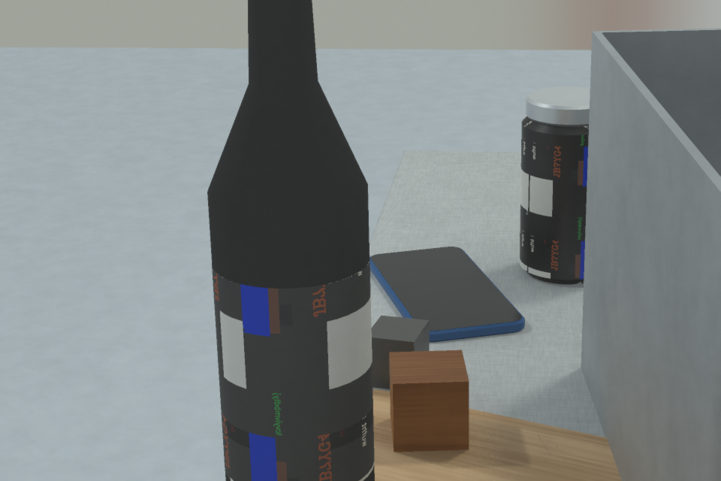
- camera depth of the block located at [429, 400]: 31.0 inches
- more remote of the phone located at [445, 293] and the surface at [607, 229]: The phone located at [445, 293]
- the jar located at [554, 184] range from camera: 39.7 inches
- the surface at [567, 225] z-depth: 40.1 inches
- the surface at [670, 257] observed depth: 24.6 inches
